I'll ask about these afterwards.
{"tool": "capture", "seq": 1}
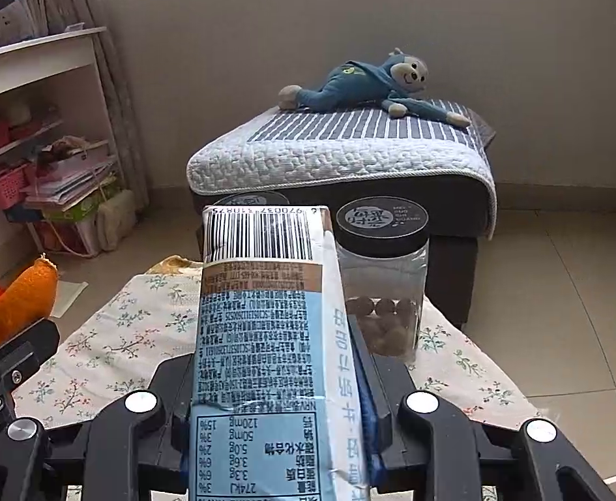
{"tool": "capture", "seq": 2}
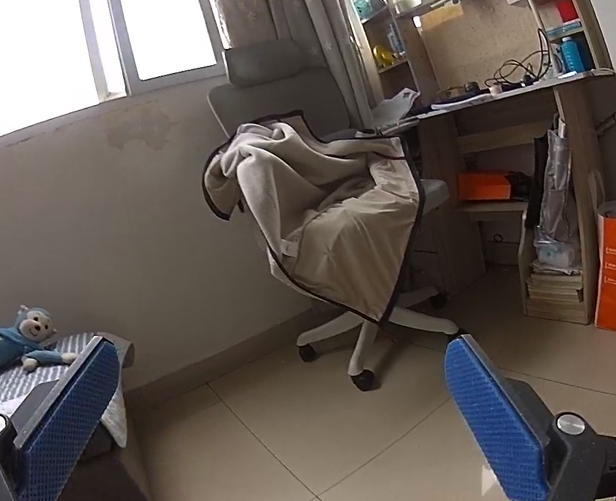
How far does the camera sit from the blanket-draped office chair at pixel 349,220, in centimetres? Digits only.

94

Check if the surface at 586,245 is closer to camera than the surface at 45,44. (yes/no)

yes

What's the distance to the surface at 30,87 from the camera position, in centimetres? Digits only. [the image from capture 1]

111

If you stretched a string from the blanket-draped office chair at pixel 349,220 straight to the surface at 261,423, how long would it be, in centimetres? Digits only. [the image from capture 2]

61

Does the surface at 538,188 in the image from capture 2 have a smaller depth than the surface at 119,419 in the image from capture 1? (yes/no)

no

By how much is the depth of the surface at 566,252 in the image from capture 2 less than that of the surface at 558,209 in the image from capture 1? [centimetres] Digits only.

16

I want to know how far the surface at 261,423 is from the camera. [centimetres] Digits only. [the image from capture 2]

106

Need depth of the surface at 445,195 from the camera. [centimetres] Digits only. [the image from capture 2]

111

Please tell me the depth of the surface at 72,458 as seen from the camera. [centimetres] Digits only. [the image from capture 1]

6

